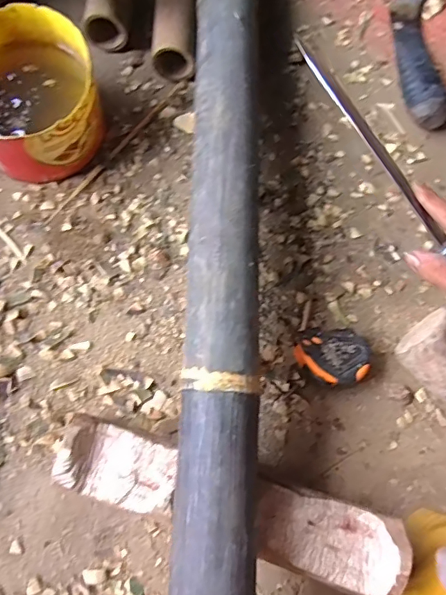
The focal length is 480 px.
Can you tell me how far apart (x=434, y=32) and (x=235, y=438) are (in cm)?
55.7

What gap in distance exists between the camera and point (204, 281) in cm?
41.5

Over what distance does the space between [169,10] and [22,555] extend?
589 millimetres

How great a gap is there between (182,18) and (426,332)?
0.427 metres

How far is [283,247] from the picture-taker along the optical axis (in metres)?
0.530

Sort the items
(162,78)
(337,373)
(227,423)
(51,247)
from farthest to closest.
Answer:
1. (162,78)
2. (51,247)
3. (337,373)
4. (227,423)

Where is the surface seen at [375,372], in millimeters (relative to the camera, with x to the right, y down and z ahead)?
(158, 78, 499)

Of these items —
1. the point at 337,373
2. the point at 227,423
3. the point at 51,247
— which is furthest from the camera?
the point at 51,247

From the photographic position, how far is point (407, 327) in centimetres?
51.2

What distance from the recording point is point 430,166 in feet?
1.848

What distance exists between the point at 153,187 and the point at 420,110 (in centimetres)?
31.8

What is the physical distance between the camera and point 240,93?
18.49 inches

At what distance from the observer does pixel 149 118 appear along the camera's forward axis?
1.825 feet

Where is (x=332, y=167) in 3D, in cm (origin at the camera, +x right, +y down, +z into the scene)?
(12.8, -15.3, 55.7)

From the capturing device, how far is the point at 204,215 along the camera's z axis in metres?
0.435

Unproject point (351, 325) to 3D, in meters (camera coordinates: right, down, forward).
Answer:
(0.137, 0.030, 0.512)

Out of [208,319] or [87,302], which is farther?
[87,302]

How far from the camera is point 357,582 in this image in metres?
0.403

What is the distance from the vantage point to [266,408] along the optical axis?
1.599 feet

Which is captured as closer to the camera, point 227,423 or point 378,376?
point 227,423

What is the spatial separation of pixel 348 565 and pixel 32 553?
28.6 cm

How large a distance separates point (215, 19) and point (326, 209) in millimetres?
235

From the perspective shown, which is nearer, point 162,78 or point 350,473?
point 350,473
